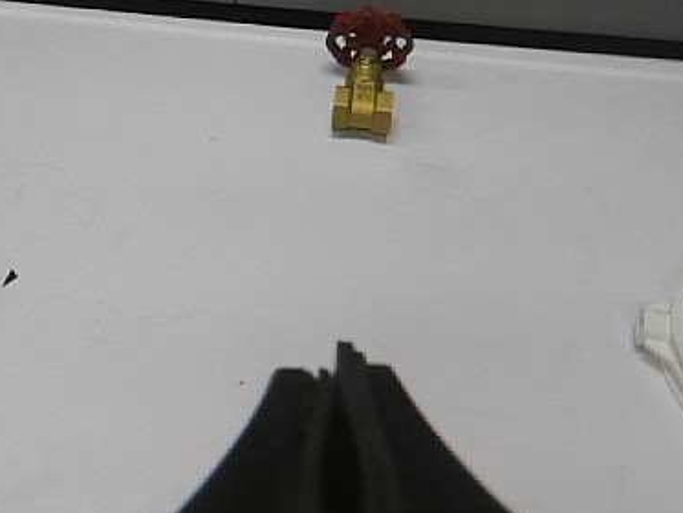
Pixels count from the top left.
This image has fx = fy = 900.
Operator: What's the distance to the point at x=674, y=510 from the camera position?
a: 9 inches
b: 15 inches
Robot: b
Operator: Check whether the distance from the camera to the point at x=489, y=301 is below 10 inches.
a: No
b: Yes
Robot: a
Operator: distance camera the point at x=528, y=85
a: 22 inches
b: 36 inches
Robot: a
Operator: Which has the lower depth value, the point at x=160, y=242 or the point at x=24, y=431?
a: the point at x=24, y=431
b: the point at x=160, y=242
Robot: a
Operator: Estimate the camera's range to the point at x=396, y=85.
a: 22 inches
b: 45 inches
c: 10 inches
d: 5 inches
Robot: a
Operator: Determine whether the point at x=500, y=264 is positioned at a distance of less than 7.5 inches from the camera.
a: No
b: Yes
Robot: a
